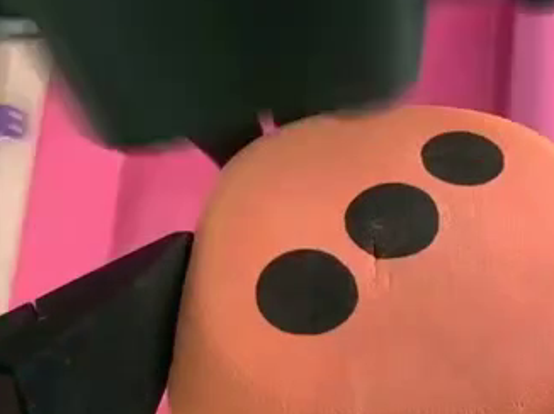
(1) To get my fingers lined up with the orange die @ [403, 287], which way and how far do I move sideways?
Solution: 0.3 centimetres to the left
